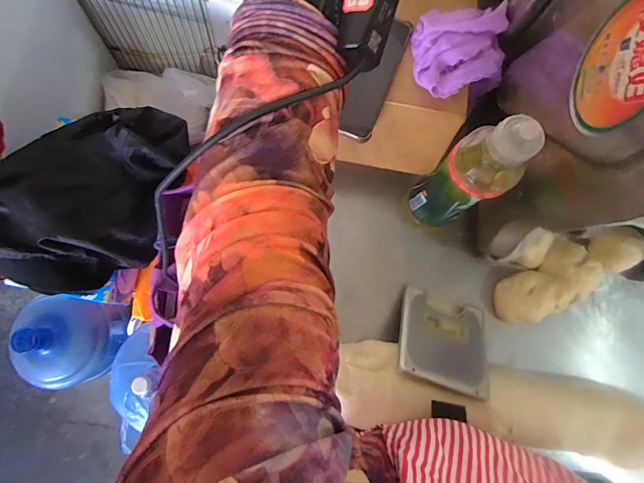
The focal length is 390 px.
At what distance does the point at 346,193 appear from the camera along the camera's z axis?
0.593 metres

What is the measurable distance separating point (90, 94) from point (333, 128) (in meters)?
0.926

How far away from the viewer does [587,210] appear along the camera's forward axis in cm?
41.9

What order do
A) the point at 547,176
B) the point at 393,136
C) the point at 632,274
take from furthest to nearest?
1. the point at 632,274
2. the point at 393,136
3. the point at 547,176

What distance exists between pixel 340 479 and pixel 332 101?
0.218 m

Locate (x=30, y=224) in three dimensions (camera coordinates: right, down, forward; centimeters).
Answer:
(-46.1, -2.6, 57.9)

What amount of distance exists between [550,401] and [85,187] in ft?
2.506

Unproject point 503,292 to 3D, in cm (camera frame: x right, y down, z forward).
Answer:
(23.6, 6.7, 52.8)

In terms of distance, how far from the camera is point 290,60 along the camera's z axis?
0.783ft

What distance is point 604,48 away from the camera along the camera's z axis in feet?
1.078

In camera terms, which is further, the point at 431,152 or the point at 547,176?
the point at 431,152

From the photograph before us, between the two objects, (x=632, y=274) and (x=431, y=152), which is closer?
(x=431, y=152)

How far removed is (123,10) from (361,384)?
0.979 meters

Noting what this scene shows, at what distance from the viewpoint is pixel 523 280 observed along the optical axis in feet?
1.702

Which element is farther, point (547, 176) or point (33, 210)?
point (33, 210)

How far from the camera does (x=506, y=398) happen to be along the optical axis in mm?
467

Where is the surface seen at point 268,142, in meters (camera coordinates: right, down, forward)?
(-0.032, -0.059, 0.229)

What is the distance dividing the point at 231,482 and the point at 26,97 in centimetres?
93.1

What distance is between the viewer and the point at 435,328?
0.484m

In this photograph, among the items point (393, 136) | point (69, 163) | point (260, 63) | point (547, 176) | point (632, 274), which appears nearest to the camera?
point (260, 63)

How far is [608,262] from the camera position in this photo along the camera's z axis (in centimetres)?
54.6

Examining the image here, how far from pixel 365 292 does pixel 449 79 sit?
28.8 centimetres

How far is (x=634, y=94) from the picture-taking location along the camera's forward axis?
0.950 ft
